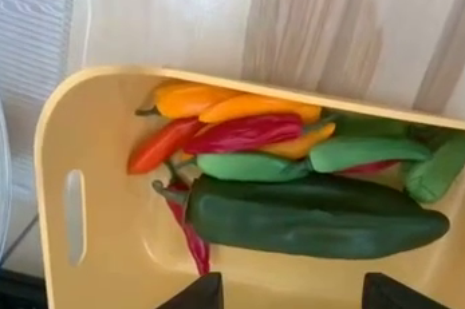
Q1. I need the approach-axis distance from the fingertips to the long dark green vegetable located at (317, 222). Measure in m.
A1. 0.100

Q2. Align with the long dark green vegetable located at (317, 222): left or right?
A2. right

